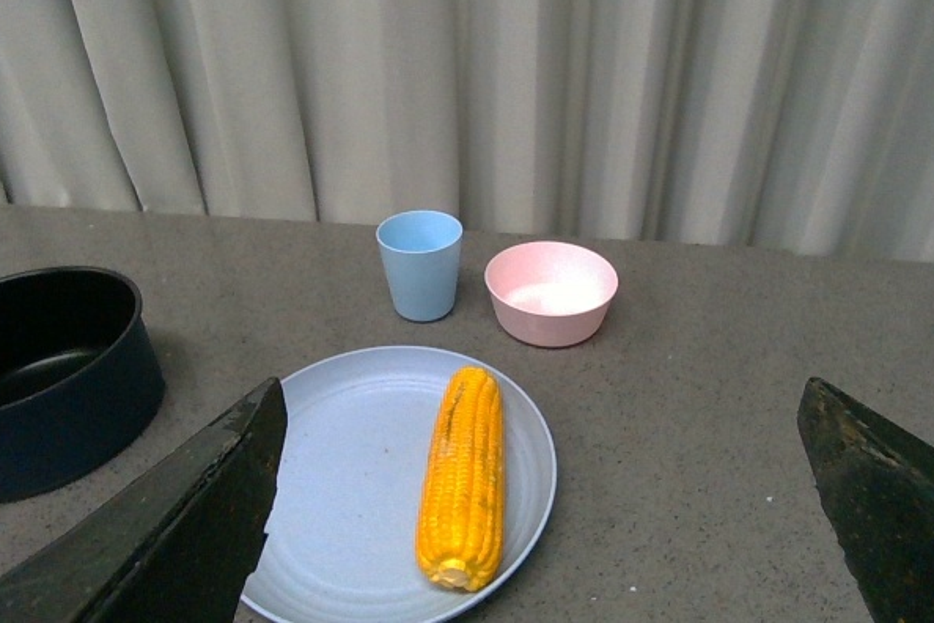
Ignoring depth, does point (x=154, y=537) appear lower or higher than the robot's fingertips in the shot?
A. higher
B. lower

B.

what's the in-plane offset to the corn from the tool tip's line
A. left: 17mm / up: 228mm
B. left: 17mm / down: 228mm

B.

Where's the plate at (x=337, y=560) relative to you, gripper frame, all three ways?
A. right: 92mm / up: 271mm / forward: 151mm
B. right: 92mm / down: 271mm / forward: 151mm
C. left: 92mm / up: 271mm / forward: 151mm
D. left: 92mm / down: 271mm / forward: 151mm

D.

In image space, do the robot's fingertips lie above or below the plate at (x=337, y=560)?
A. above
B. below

A.

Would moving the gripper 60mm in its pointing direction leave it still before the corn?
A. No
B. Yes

B.

